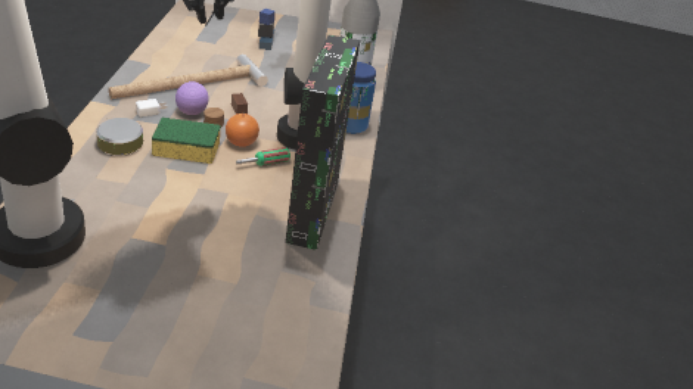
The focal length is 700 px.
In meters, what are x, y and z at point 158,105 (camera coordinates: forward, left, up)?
(1.347, 0.372, 0.176)

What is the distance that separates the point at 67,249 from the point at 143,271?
0.118m

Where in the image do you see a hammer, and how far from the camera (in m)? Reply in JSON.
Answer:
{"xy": [202, 77], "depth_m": 1.463}

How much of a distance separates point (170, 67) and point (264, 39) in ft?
0.833

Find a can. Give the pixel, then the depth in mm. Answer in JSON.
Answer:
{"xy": [120, 136], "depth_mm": 1221}

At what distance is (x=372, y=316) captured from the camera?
1880 mm

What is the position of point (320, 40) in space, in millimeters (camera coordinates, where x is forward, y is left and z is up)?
(1207, 44, 268)

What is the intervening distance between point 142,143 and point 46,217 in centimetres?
31.6

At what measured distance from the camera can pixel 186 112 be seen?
1.350 meters

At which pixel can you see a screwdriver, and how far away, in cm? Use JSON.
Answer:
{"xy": [269, 156], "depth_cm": 125.6}

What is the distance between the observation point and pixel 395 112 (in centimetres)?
275.1

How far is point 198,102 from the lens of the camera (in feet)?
4.385

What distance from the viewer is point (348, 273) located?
3.537 feet

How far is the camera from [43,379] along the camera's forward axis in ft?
0.986

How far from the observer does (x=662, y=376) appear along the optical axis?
187.3 cm

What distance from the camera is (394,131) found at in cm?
263.5
